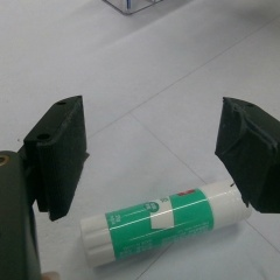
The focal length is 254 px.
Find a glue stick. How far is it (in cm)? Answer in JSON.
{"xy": [166, 220], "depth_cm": 13.5}
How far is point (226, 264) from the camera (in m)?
0.148
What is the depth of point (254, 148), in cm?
8.6
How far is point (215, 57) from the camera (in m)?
0.251
